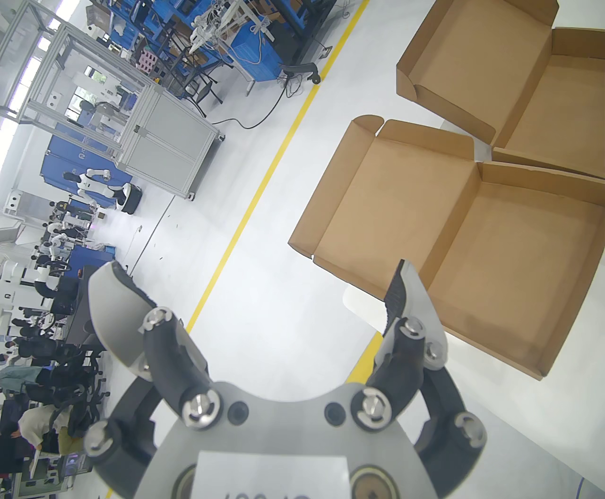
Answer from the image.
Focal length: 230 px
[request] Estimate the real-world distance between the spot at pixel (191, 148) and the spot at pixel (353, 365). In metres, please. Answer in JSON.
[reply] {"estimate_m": 2.49}
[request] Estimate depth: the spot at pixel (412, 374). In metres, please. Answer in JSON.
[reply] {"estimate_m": 0.07}
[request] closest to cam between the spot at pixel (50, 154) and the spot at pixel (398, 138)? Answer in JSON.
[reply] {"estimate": "spot at pixel (398, 138)"}
